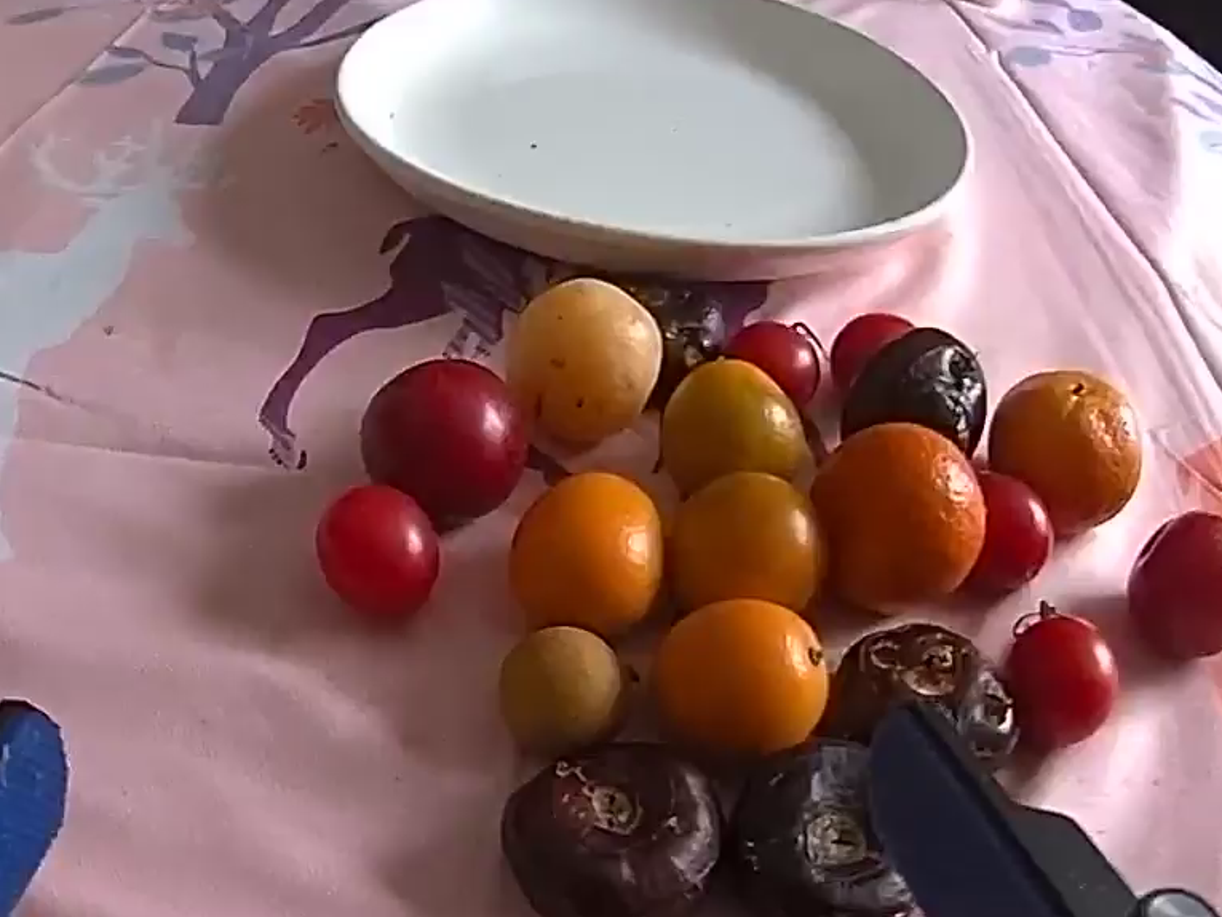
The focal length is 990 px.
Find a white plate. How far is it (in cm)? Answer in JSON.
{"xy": [590, 119], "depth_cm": 40.0}
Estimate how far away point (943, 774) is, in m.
0.092
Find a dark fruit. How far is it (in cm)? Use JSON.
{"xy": [607, 839], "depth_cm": 16.9}
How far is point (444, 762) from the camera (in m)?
0.202
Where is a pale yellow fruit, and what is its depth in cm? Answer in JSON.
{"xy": [580, 363], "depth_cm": 25.2}
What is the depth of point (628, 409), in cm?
25.6
